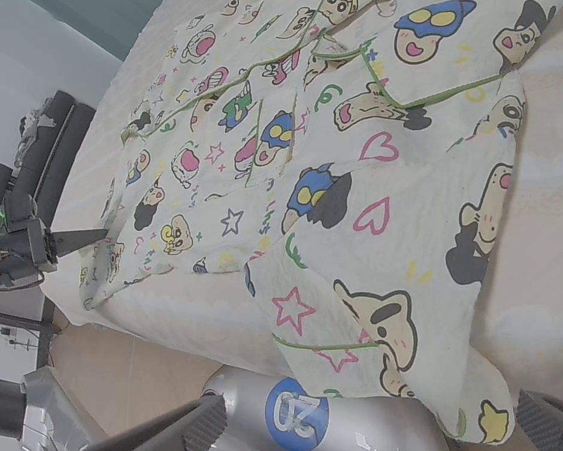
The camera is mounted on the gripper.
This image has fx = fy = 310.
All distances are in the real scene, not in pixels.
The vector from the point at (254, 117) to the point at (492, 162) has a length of 20.6 centimetres.
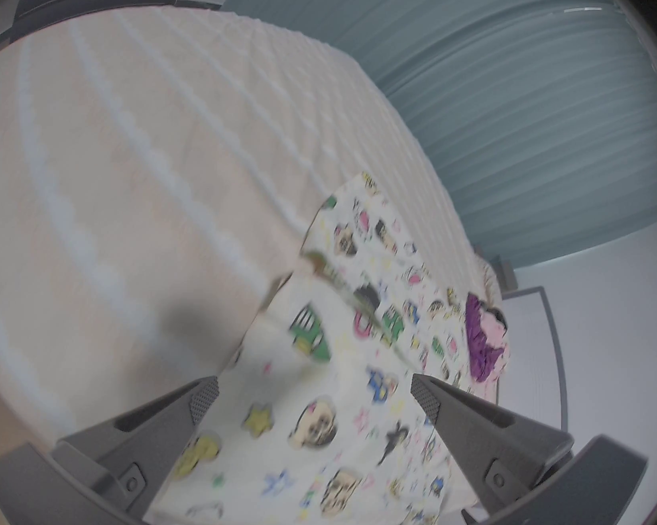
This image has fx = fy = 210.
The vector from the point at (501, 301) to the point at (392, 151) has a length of 146.9 centimetres.
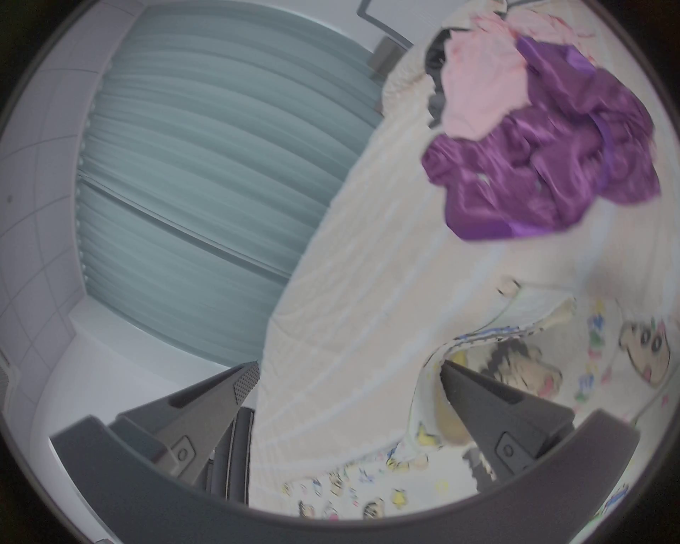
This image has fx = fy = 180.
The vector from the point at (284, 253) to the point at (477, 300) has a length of 133.6 centimetres.
